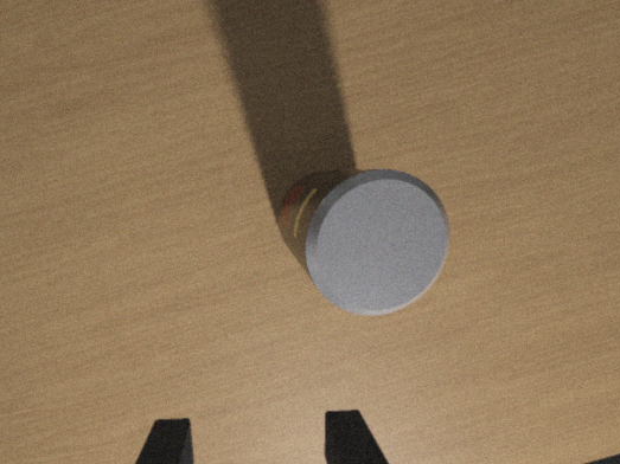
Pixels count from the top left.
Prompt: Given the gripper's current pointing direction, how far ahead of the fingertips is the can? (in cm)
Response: 7.0 centimeters.

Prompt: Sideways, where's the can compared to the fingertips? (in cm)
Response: Right by 4.9 centimeters.

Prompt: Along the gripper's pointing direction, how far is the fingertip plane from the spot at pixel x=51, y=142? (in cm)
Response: 18.6 centimeters.

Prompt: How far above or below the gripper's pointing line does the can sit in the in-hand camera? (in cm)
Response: Up by 4.6 centimeters.

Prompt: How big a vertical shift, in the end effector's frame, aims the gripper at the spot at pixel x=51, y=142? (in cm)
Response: Up by 9.3 centimeters.

